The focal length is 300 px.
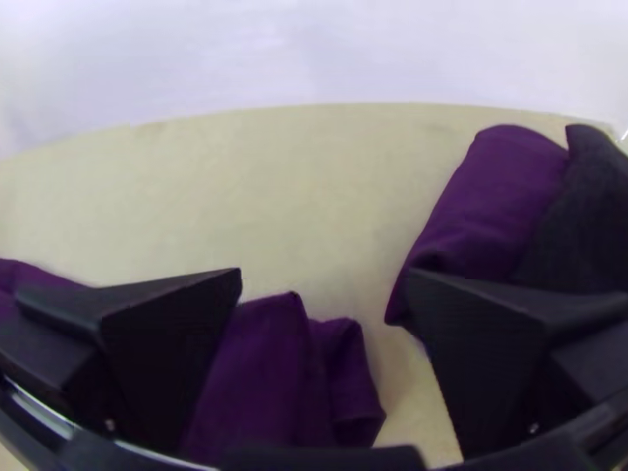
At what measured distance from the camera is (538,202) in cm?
12.1

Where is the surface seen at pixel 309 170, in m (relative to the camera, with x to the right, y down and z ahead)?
(-0.004, -0.053, 0.242)

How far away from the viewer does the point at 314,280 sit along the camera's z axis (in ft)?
0.66

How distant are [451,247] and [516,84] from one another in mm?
408

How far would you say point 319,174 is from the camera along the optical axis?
0.784 ft

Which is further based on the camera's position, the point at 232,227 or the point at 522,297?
the point at 232,227

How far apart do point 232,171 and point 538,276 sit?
0.23 metres

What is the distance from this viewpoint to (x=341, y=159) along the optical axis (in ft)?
0.81

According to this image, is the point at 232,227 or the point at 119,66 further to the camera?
the point at 119,66

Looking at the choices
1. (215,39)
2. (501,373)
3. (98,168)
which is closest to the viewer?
(501,373)

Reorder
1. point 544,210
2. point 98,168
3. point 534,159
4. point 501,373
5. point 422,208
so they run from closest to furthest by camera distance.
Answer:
point 501,373
point 544,210
point 534,159
point 422,208
point 98,168

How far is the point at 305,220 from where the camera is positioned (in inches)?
8.71

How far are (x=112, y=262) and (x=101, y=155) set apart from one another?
0.15 metres

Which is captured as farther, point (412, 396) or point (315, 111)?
point (315, 111)

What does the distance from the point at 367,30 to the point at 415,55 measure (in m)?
0.07

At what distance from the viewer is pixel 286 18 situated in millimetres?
291

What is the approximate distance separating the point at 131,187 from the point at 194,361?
9.40 inches

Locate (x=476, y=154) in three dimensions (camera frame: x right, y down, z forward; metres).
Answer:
(0.113, -0.054, 0.181)

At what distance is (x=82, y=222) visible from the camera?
0.24m

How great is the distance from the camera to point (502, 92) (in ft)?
1.18

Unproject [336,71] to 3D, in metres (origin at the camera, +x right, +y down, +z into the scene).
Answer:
(0.029, -0.218, 0.359)

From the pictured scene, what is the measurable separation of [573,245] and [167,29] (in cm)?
45.3

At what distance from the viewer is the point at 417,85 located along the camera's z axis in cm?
37.0
